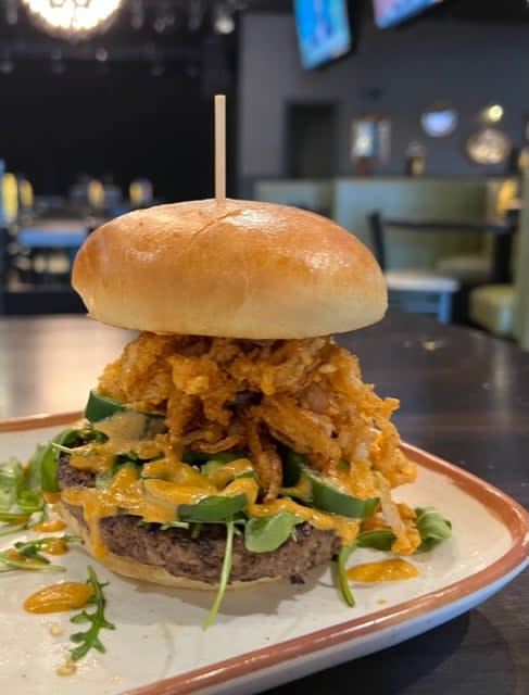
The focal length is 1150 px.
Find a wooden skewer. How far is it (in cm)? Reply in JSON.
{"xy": [219, 148], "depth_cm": 42.8}
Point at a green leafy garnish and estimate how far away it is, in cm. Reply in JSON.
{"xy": [386, 540], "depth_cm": 41.1}
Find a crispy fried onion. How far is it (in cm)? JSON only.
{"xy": [264, 402], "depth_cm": 40.6}
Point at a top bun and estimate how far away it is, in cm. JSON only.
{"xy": [228, 273], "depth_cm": 38.5}
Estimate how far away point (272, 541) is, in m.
0.38
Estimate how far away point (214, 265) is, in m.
0.39
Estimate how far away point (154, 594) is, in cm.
38.5
